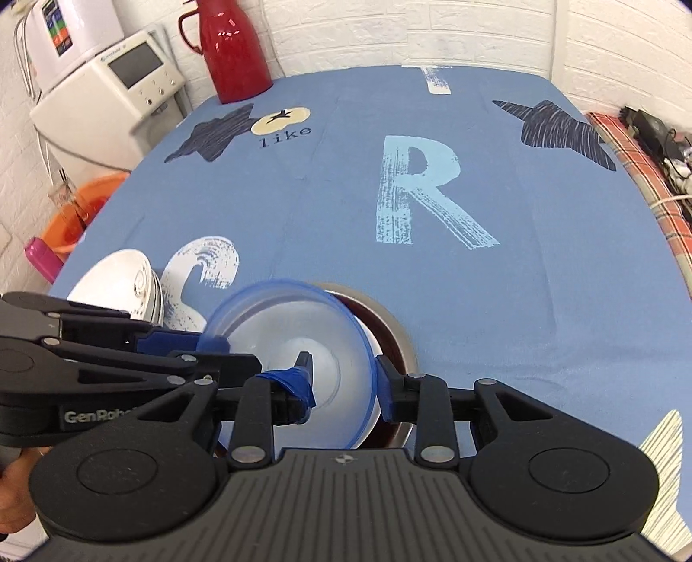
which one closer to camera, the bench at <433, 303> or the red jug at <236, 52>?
The bench
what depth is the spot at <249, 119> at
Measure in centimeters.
55.0 cm
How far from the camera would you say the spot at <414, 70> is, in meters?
0.603 m
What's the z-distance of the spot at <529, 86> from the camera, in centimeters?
50.8 cm
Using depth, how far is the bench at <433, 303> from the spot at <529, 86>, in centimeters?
59.0 cm
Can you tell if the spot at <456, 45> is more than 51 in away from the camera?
No
